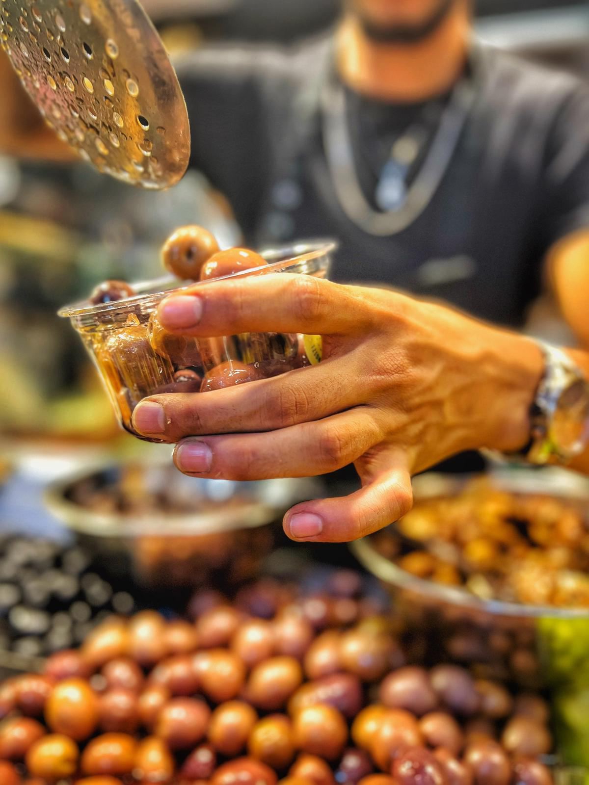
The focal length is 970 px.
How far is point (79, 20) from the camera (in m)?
0.408
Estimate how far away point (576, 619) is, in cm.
59.0
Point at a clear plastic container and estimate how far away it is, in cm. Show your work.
Position in the image: (188, 358)
Endpoints: (94, 363), (328, 273)
Span in the image = sqrt((328 - 94)^2 + (363 - 273)^2) = 251 px
Actual span ≈ 11.2 cm
Distance from the camera = focal length * actual span / span in the image = 970 * 11.2 / 251 = 43.3 cm
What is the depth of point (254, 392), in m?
0.415
